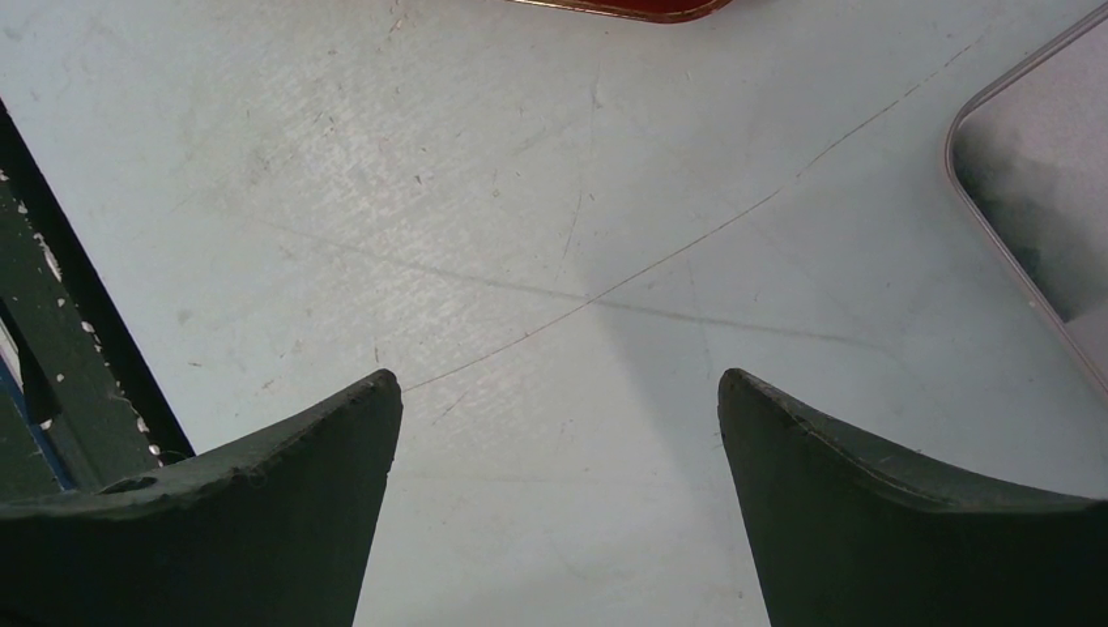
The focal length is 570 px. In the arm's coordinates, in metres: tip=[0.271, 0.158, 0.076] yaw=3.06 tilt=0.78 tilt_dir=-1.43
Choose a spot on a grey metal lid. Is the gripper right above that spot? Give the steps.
Grey metal lid: at (1045, 196)
Spot straight below the gripper: (598, 337)
Gap right in the image ~ 0.146 m
Gap up in the image ~ 0.050 m
Image right, in the arm's axes = (cos(yaw), sin(yaw)) = (cos(3.06), sin(3.06)) = (-0.997, 0.082)
Image up, in the arm's axes = (-sin(yaw), cos(yaw)) = (-0.082, -0.997)
Move = gap right * image right + gap up * image up = 0.146 * (-0.997, 0.082) + 0.050 * (-0.082, -0.997) = (-0.150, -0.038) m
Target = tip + move = (0.271, 0.158) + (-0.150, -0.038) = (0.121, 0.120) m
Distance to move = sqrt((-0.150)**2 + (-0.038)**2) = 0.155 m
Lined up (within 0.02 m)? 0.155 >= 0.02, so no
